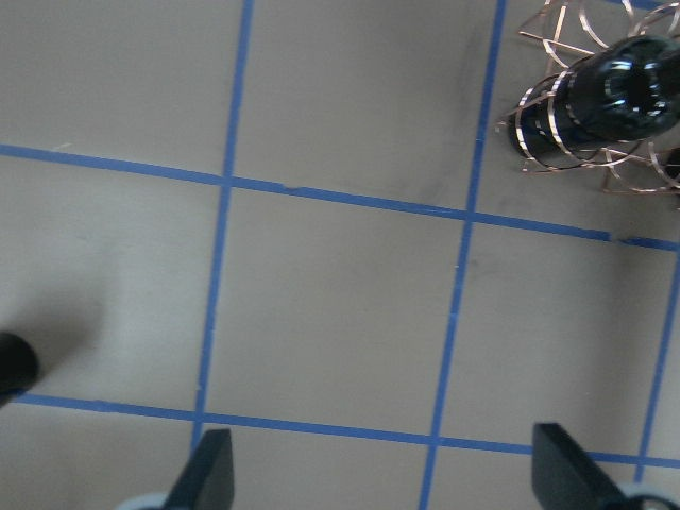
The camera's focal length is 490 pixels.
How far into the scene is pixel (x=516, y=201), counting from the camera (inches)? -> 19.8 in.
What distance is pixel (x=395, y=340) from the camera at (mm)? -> 505 mm.
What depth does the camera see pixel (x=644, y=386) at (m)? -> 0.533 m.
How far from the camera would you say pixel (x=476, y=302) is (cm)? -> 50.8 cm.
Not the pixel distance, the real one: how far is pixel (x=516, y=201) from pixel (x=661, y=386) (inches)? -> 10.4 in.
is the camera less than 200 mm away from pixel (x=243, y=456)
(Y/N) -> N.
